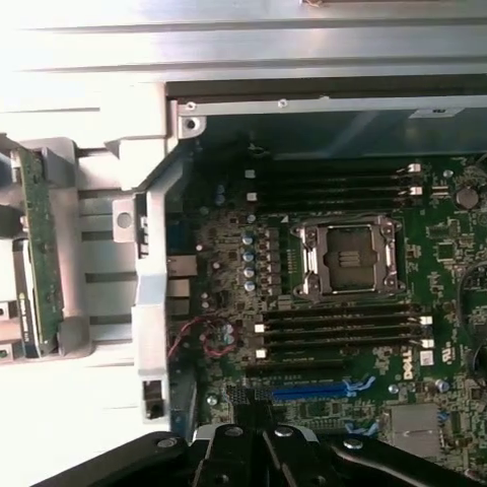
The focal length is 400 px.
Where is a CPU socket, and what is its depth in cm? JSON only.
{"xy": [349, 251], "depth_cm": 36.3}
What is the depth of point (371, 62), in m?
0.392
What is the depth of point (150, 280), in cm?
22.1
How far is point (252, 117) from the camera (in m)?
0.225
